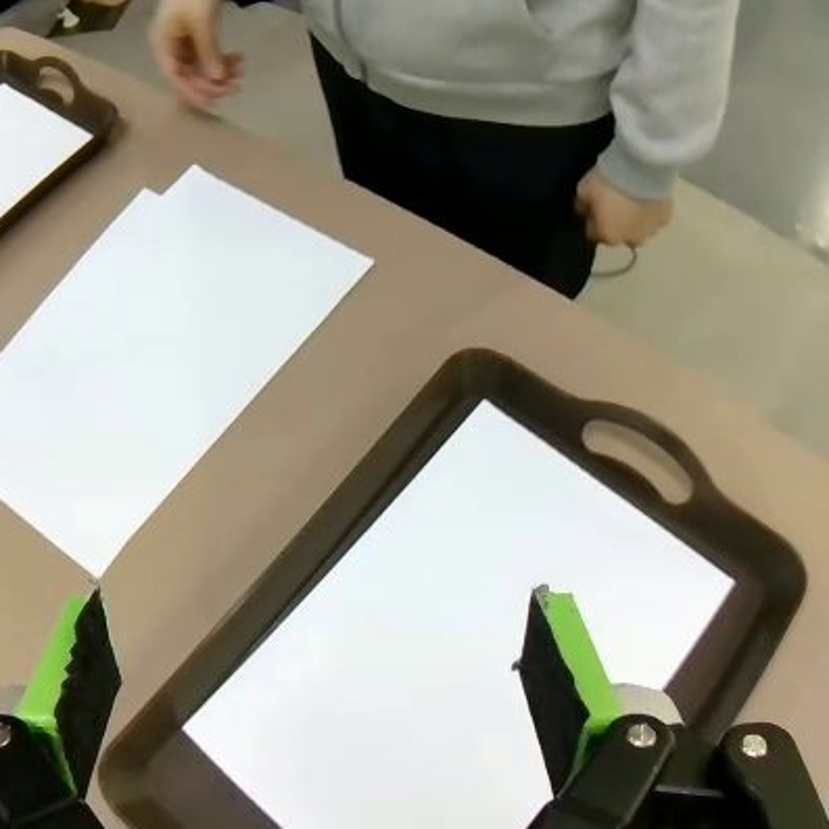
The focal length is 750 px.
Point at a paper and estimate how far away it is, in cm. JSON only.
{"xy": [201, 291], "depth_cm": 60.2}
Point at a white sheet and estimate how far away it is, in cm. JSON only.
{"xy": [11, 140], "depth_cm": 73.6}
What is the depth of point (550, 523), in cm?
46.5
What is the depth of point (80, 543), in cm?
51.6
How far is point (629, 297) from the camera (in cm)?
154.1
